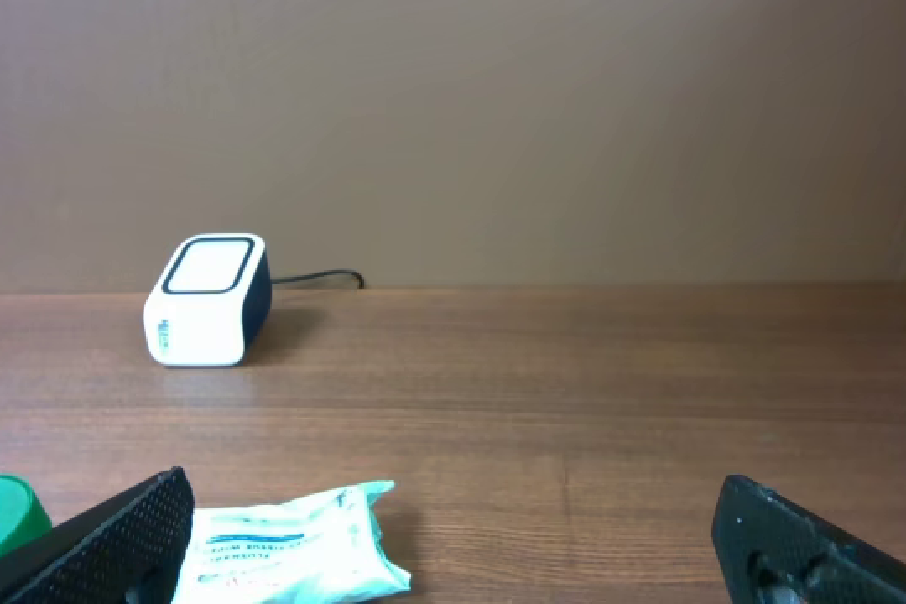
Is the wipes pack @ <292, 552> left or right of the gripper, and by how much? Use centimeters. About 8.1 cm to the left, I think.
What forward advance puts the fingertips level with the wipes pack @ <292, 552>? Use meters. I'd say 0.122 m.
